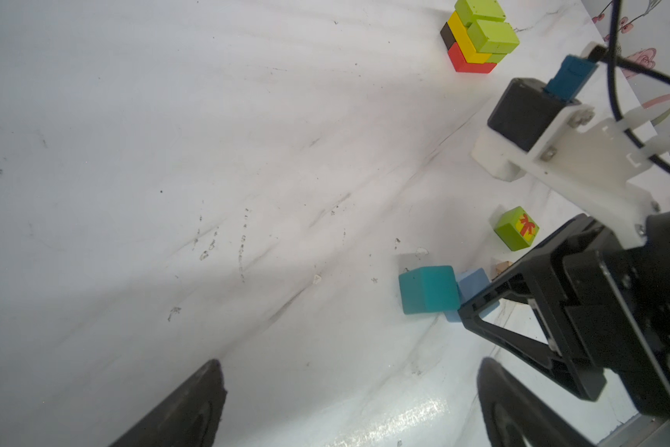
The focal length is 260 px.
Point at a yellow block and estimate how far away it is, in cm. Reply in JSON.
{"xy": [473, 57], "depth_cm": 31.0}
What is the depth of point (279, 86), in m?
0.230
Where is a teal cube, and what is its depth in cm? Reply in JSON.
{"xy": [429, 289], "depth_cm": 18.3}
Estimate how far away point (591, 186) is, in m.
0.127
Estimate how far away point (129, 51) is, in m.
0.194
